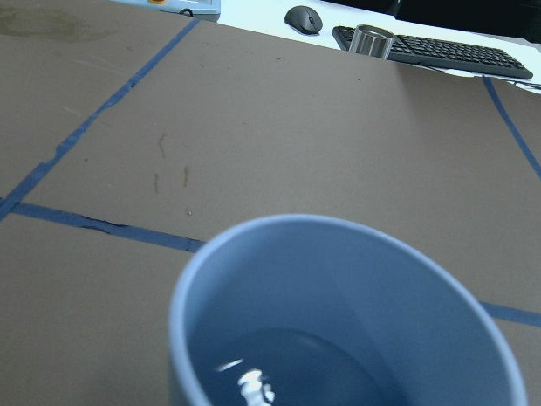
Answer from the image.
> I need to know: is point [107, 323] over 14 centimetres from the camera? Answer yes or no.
yes
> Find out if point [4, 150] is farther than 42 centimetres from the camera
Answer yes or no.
no
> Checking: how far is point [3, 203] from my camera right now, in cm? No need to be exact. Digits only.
25
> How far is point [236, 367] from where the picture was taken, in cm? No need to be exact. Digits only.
18
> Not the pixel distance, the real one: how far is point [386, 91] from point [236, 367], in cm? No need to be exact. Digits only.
39
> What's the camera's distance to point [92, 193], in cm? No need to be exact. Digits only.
27
